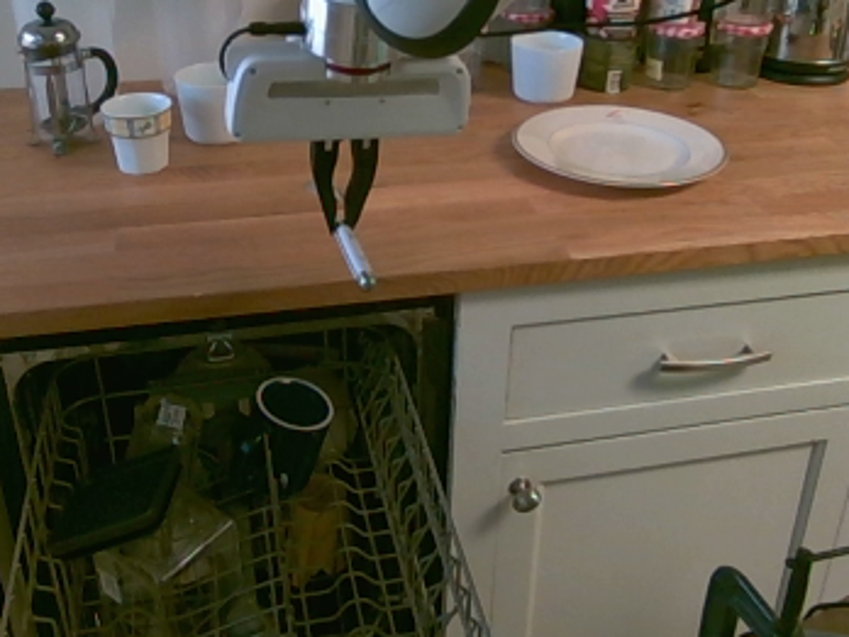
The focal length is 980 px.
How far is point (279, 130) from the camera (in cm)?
79.3
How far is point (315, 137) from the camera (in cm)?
81.2
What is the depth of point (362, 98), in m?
0.80
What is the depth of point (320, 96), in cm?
78.6
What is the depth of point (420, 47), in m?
0.63
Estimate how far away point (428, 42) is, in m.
0.62
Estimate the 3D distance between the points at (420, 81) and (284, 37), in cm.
11.8
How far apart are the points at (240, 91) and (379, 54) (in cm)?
11.3
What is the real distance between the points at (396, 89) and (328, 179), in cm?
10.0
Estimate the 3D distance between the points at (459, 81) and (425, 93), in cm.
3.0
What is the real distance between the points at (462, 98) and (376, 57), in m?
0.10
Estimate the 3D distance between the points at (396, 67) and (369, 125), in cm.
5.7
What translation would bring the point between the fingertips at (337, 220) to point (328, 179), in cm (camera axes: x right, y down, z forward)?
-0.7, -3.7, -3.8
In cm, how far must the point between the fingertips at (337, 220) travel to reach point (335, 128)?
10.6
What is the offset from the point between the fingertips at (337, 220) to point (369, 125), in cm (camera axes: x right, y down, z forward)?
2.8, -8.1, -6.5
